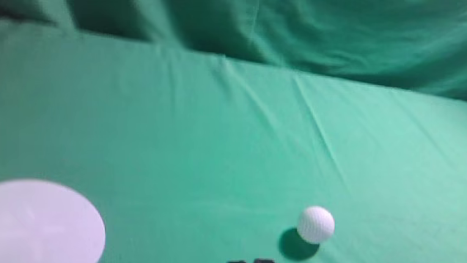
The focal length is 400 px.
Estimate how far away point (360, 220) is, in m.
0.503
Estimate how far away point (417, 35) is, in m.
0.788
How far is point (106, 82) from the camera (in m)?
0.556
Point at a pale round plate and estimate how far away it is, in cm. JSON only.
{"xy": [43, 231], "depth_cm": 35.7}
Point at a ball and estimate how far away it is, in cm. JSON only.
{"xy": [316, 223], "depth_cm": 42.2}
